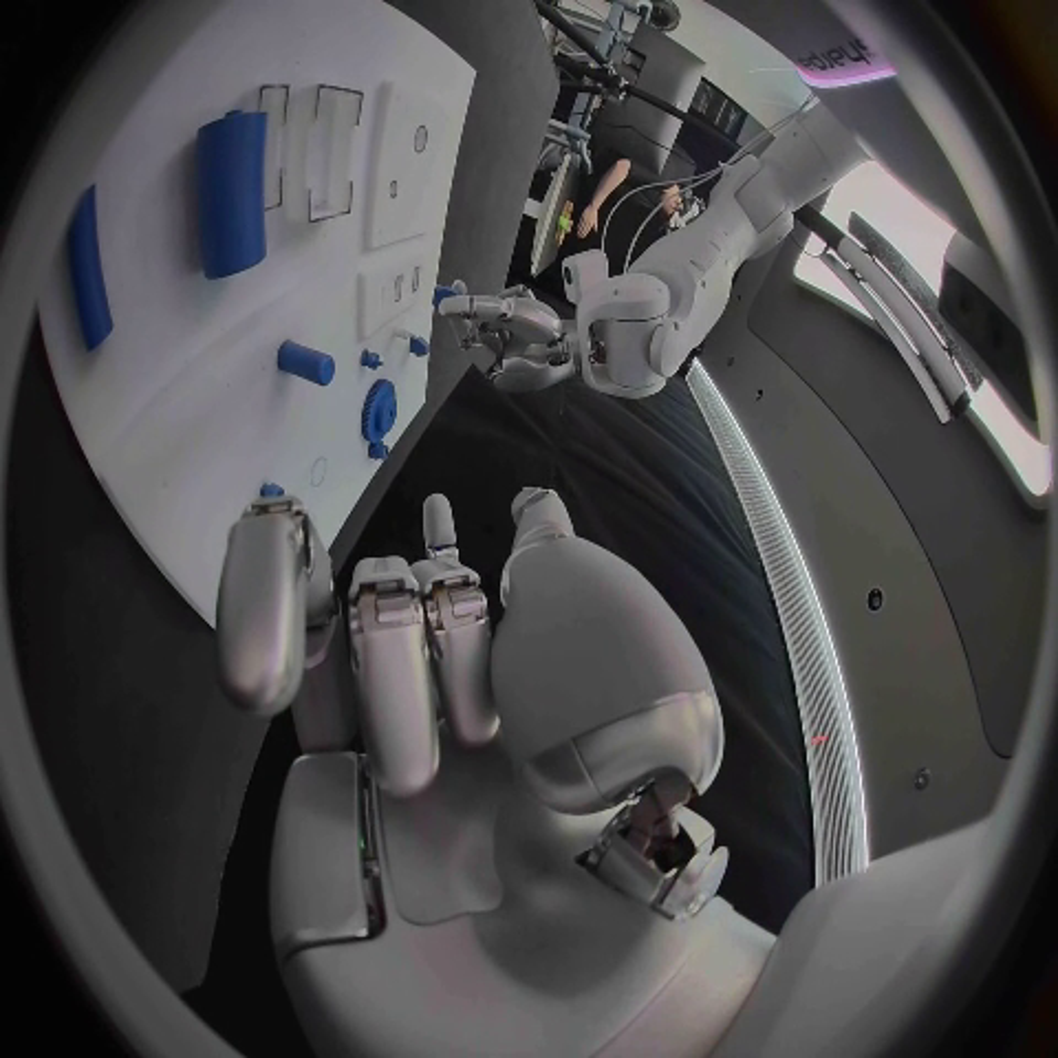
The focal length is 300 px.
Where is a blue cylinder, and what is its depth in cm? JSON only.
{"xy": [303, 362], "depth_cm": 13.2}
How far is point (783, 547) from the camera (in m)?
1.177
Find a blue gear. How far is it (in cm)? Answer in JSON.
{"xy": [380, 408], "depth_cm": 28.3}
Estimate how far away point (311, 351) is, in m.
0.134
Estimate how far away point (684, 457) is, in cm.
157.9
